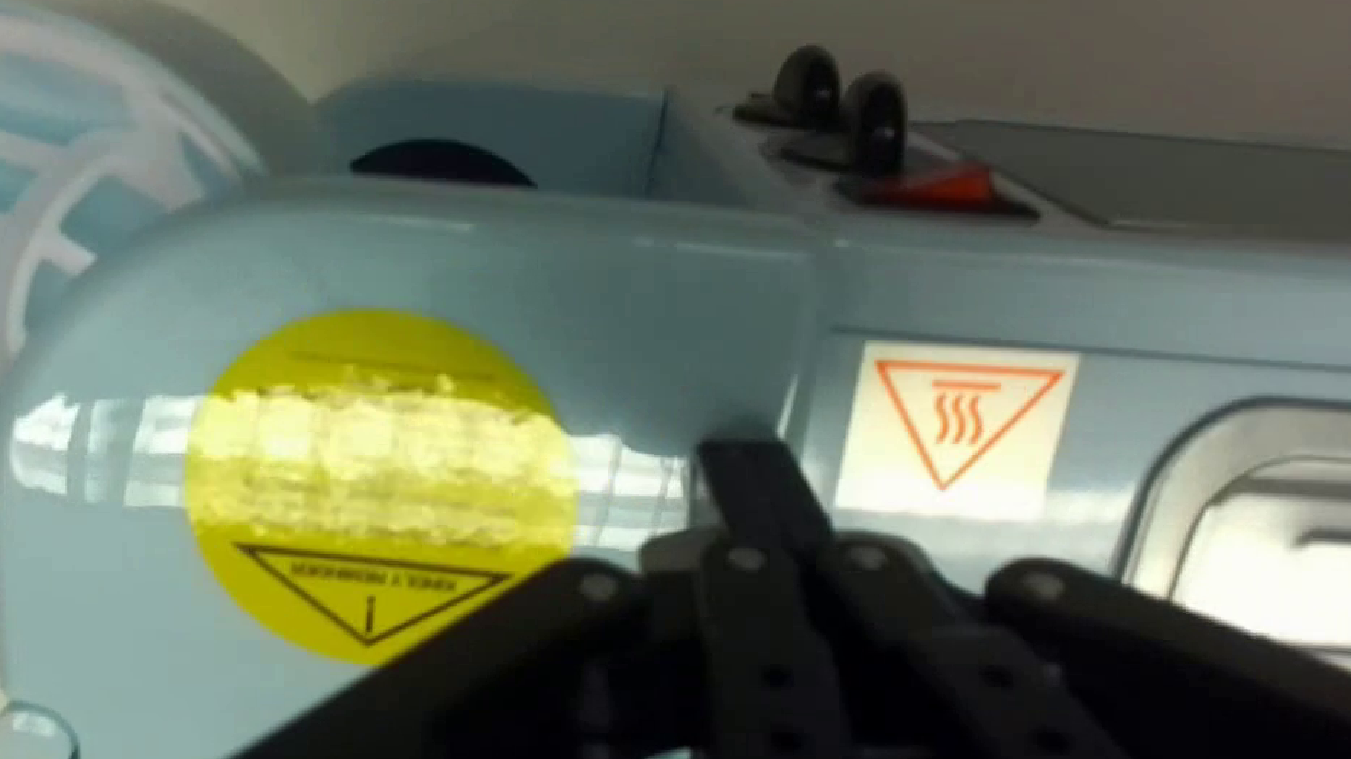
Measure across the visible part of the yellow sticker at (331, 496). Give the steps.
Real size: about 6.4 cm
Edges: (210, 569), (528, 380)
Size in the image = sqrt((528 - 210)^2 + (569 - 380)^2) = 370 px
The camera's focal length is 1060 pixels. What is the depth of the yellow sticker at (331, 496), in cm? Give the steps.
Depth = focal length * real size / size in the image = 1060 * 6.4 / 370 = 18.3 cm
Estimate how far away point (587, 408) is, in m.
0.169
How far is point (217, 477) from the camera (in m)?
0.173
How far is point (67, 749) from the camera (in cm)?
19.3
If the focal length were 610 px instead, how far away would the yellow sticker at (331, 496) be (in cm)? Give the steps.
Depth = focal length * real size / size in the image = 610 * 6.4 / 370 = 10.6 cm
